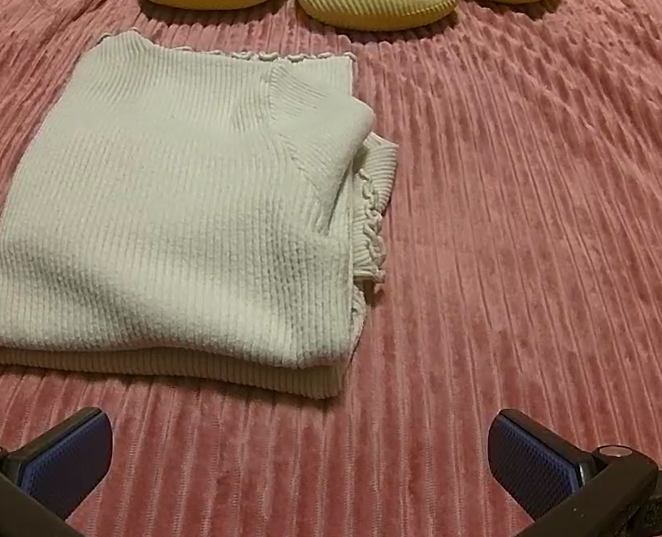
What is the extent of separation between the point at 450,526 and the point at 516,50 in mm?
420

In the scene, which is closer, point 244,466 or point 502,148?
point 244,466

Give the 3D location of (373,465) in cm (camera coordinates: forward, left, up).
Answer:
(27.1, -2.0, -9.1)

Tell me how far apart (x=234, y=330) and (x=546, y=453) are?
0.631ft

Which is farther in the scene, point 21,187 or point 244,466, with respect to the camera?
point 21,187

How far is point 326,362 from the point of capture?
0.27 metres

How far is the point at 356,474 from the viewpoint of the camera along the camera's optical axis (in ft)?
0.88

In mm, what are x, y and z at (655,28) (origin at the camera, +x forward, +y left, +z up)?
(581, -374, 272)

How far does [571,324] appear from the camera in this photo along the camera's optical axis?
32.8 cm

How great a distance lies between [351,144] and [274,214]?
0.08 m

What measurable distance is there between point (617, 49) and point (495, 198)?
0.982 ft

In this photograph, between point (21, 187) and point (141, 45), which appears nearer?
point (21, 187)

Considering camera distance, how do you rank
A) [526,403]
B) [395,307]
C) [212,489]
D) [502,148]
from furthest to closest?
[502,148]
[395,307]
[526,403]
[212,489]

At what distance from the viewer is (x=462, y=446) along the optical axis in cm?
27.9

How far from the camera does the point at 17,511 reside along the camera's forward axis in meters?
0.07

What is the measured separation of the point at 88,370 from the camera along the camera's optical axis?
0.954 feet

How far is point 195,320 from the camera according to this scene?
0.902 ft

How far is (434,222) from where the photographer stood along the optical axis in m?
0.38

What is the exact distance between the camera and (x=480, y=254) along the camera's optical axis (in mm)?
363

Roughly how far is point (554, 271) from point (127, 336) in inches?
9.79

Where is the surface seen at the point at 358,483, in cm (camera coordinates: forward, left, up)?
(26.5, -1.3, -9.8)

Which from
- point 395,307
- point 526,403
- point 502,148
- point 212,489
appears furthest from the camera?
point 502,148

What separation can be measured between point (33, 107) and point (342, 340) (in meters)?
0.35
